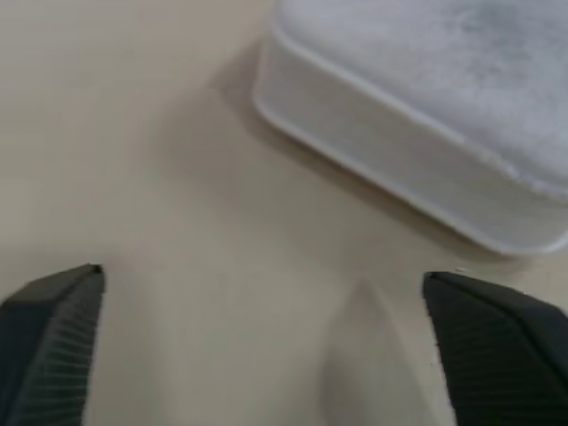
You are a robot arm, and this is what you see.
Operator: Depth of point [513, 57] from the viewer?
A. 4.9 in B. 3.4 in
Robot: A.
Operator: camera to point [461, 220] distance pls
A. 5.0 in B. 8.1 in C. 21.7 in D. 13.3 in
Robot: A.
Operator: What's the distance from my viewpoint to point [341, 300]?
A. 4.7 in B. 8.6 in
Robot: A.
Operator: Is point [110, 288] farther from the camera than point [9, 360], or is it the other way around?
A. point [110, 288] B. point [9, 360]
Robot: A.
Operator: Estimate the distance between the camera and point [520, 75].
A. 4.7 in B. 6.7 in
Robot: A.
Operator: How far away does point [229, 189] sit from the point where this was shot?
A. 5.2 in B. 3.4 in C. 7.9 in
Robot: A.
Operator: Measure how far point [520, 75] and point [461, 220] are from each other.
A. 1.2 in B. 0.8 in C. 2.0 in D. 3.2 in
Robot: A.
